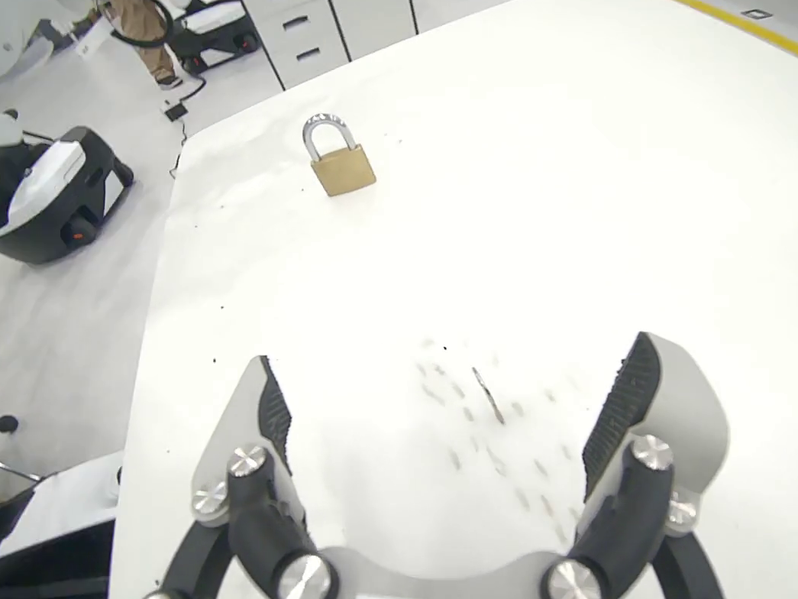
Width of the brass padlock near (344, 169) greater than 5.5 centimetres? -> No.
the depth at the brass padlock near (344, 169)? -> Roughly 29.5 centimetres.
